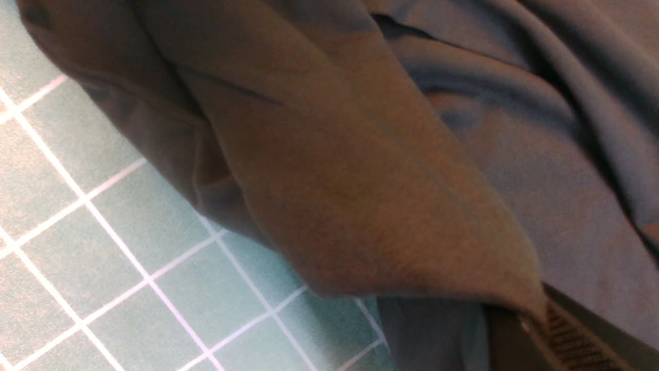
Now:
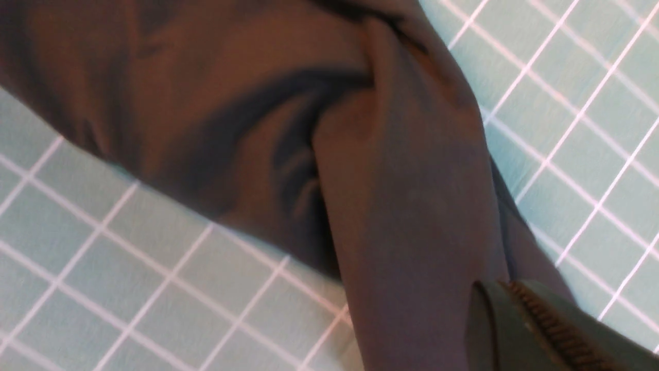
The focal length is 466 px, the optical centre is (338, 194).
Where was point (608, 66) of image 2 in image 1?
out of view
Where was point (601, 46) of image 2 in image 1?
out of view
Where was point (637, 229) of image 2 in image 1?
out of view
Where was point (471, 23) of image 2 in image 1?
out of view
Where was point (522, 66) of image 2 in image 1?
out of view
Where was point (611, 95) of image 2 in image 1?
out of view
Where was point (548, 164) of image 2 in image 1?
out of view
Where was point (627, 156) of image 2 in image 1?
out of view
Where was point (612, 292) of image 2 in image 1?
out of view
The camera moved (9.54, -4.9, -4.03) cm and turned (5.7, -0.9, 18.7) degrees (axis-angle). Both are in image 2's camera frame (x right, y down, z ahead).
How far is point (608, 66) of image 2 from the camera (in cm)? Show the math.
Same point in image 1: out of view, so can't triangulate
Estimated depth ≈ 30.2 cm
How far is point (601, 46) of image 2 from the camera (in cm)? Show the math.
Same point in image 1: out of view, so can't triangulate
Estimated depth ≈ 30.2 cm
